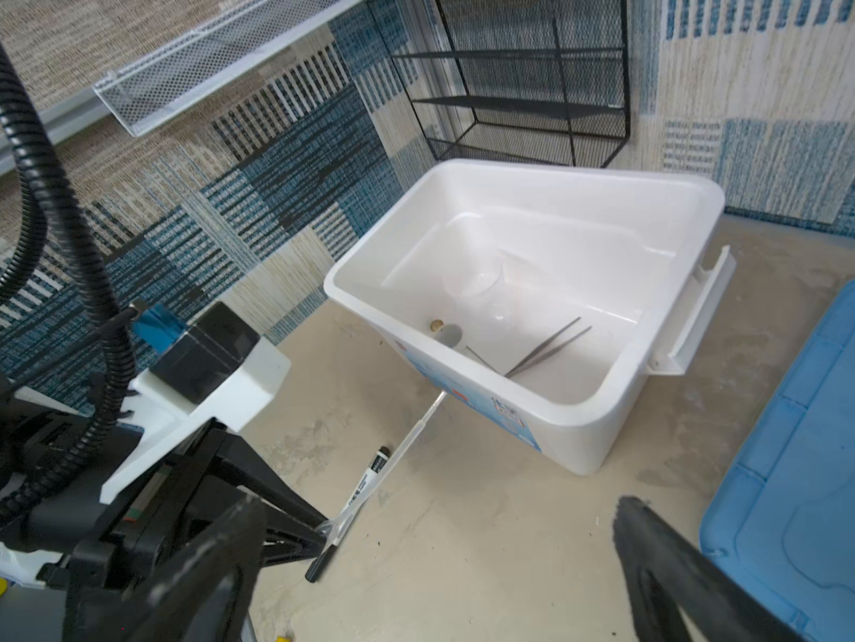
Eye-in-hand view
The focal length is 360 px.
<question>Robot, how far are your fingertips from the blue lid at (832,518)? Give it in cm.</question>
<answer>35.4</answer>
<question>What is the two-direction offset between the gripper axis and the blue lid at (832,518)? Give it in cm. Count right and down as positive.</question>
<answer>(29.5, 15.9)</answer>
